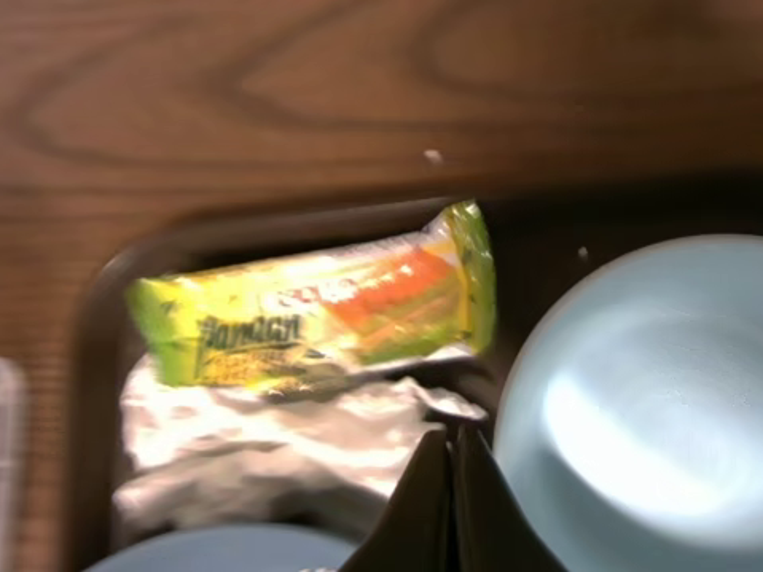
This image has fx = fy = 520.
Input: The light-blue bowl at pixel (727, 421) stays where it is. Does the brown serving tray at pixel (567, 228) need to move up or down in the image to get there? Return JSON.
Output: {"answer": "down"}
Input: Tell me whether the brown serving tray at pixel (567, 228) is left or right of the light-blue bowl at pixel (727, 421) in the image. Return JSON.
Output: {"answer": "left"}
